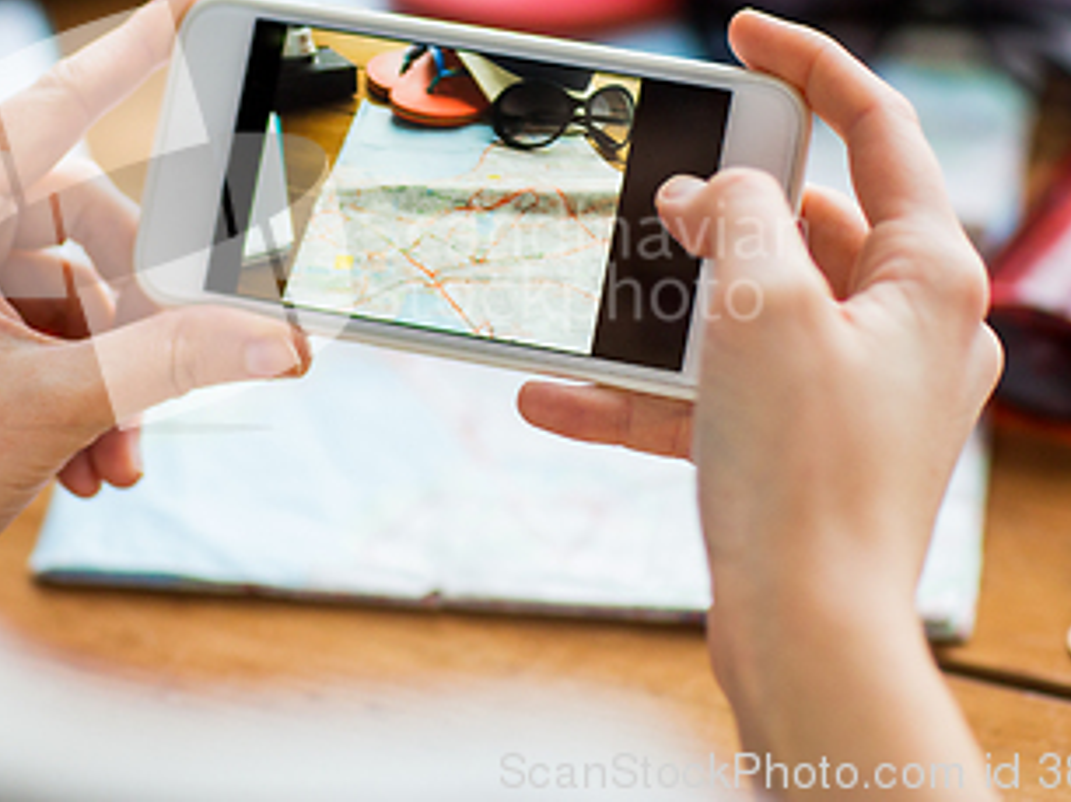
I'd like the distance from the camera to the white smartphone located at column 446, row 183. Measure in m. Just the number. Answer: 0.371
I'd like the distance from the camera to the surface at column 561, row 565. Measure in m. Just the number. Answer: 0.410
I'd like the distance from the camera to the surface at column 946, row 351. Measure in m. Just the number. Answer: 0.326
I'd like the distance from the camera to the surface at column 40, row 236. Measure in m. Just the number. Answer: 0.402
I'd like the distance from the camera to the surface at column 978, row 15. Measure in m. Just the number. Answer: 0.500
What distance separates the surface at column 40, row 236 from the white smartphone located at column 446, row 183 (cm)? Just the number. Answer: 9.2
